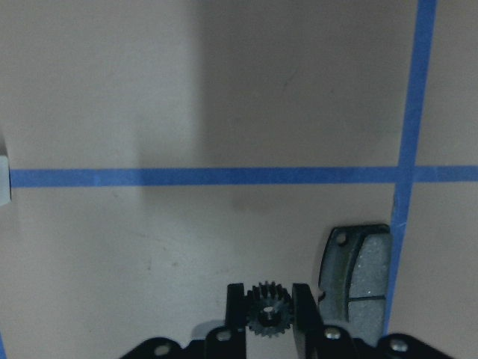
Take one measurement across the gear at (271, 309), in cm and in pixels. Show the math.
Real span ≈ 1.7 cm
Opposite edges: (249, 309), (291, 309)
Span in pixels = 291 − 249 = 42 px
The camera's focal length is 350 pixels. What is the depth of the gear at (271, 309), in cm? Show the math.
Distance from the camera = focal length × real span ÷ span in pixels = 350 × 1.7 ÷ 42 = 14.2 cm
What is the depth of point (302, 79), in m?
0.18
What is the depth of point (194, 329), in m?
0.22
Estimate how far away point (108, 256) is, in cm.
19.8
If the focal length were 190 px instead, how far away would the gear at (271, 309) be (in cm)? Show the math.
Distance from the camera = focal length × real span ÷ span in pixels = 190 × 1.7 ÷ 42 = 7.7 cm
